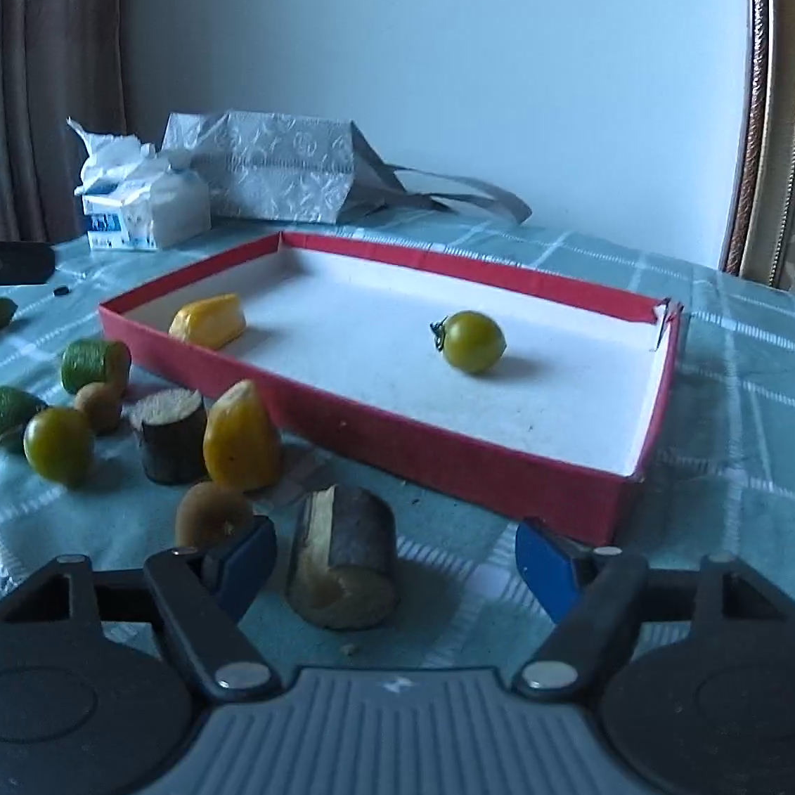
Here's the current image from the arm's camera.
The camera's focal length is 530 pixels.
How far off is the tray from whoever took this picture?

About 24.1 centimeters

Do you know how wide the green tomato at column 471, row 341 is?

About 3.4 centimeters

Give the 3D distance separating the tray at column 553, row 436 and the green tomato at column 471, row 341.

About 6.7 centimeters

